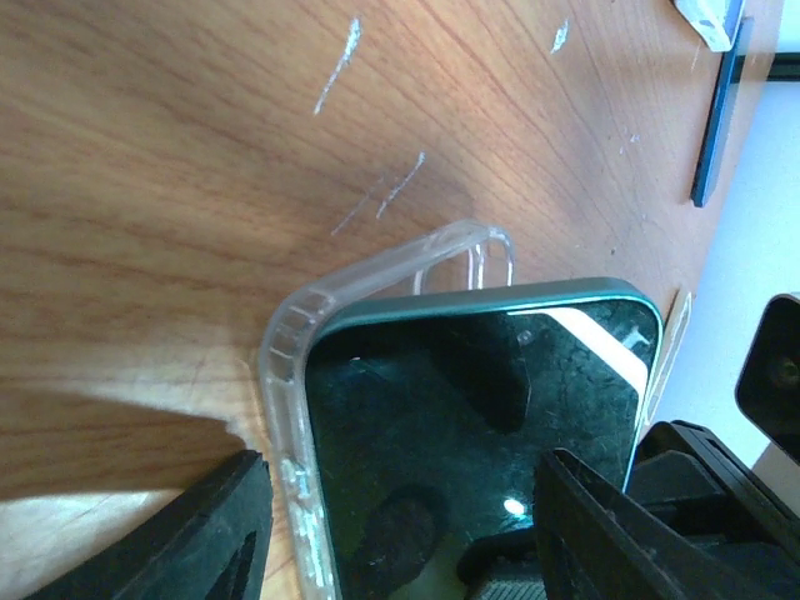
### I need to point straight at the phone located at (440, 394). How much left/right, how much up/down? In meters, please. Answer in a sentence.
The end effector points straight at the phone located at (440, 394) after shifting 0.007 metres right and 0.015 metres up.

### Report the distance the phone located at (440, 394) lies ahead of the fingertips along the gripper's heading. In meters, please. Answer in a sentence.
The remaining forward travel before the fingers are even with the phone located at (440, 394) is 0.007 metres.

